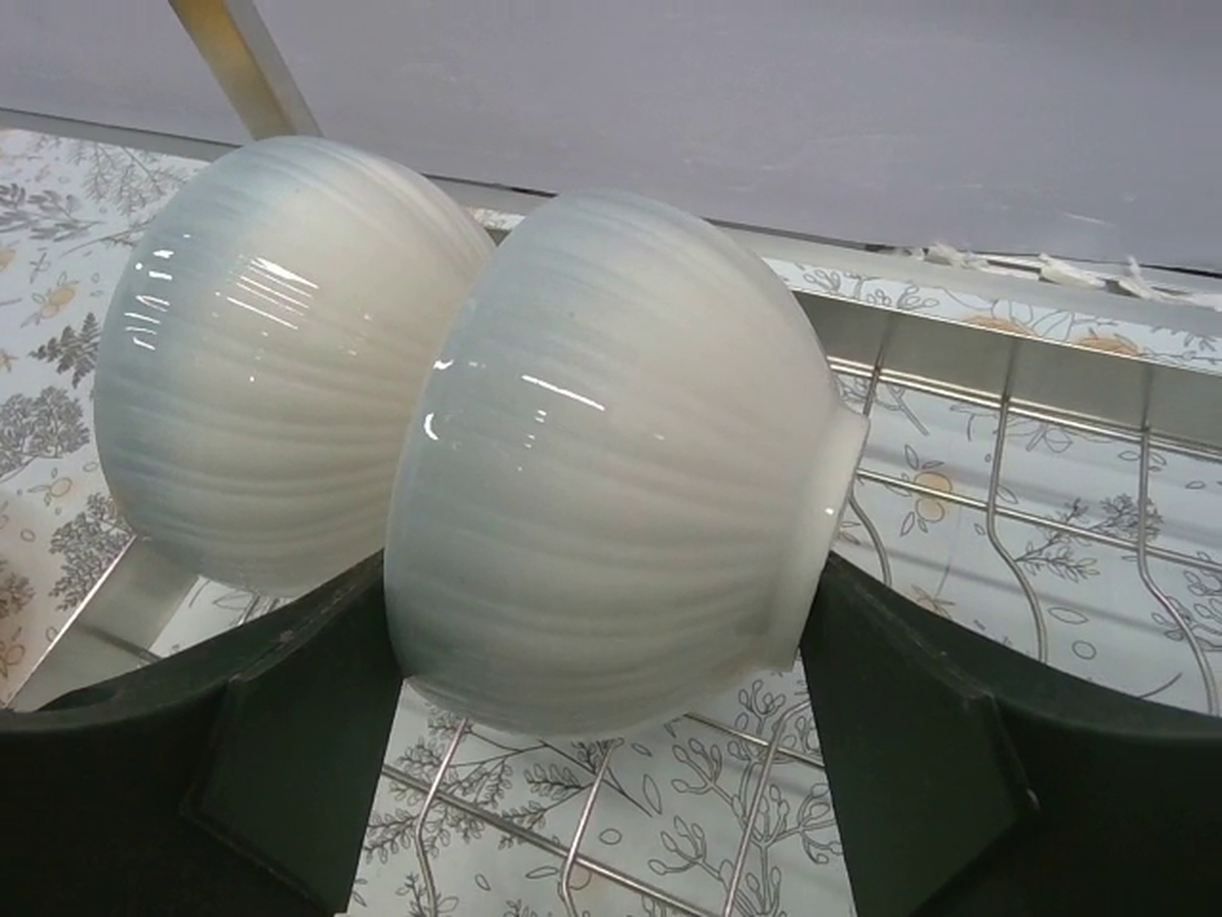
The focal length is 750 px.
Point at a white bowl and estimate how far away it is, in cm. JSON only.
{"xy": [634, 447], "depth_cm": 11.8}
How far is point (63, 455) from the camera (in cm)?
32.0
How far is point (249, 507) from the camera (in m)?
0.153
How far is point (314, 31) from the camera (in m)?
0.362
